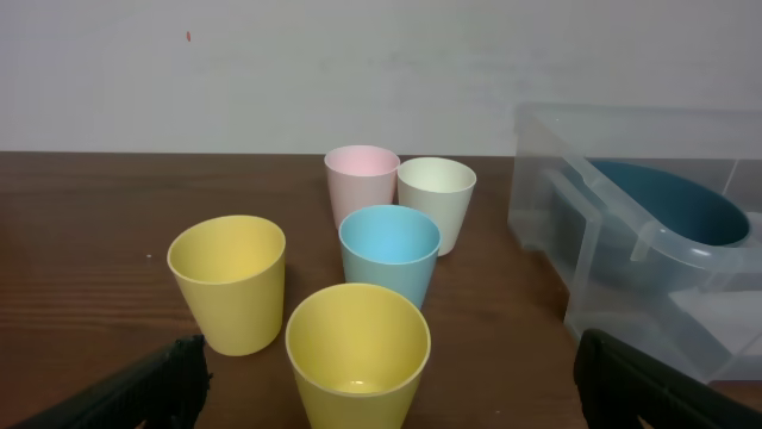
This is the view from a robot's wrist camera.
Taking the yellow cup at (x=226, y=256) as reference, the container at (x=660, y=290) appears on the right side in the photo.
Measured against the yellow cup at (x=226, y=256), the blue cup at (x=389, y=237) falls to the right in the image.
